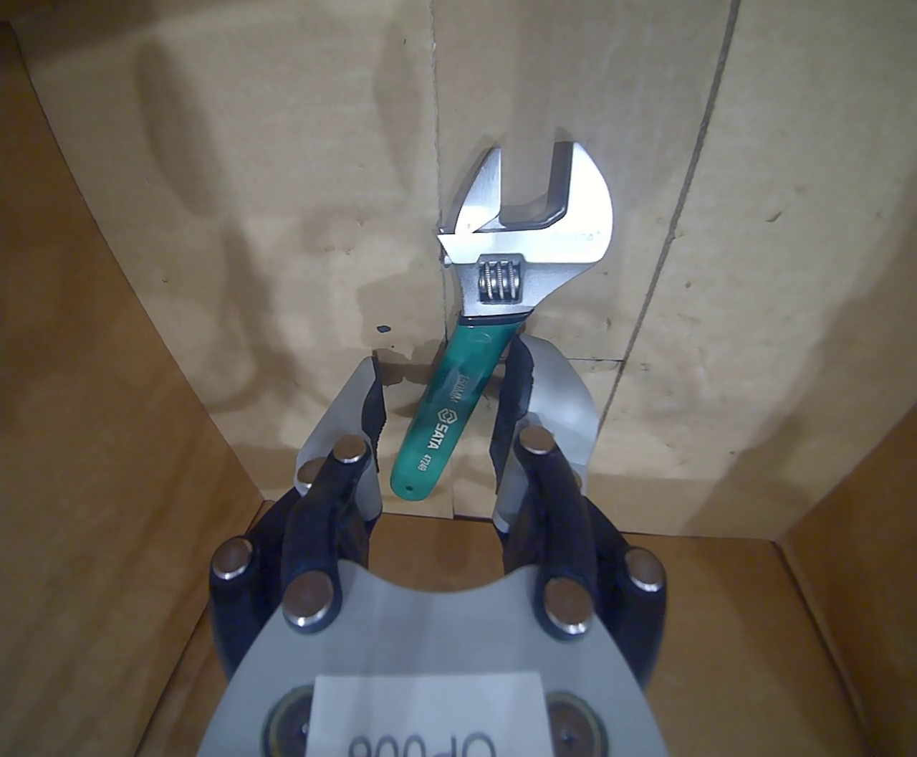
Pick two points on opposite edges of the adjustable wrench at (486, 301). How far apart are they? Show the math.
Real size ≈ 11.5 cm
Endpoints: (403, 441), (580, 145)
Size in the image = √((580 - 403)² + (441 - 145)²) = 345 px
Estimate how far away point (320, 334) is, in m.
0.123
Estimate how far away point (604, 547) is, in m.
0.072
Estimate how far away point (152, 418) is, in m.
0.136
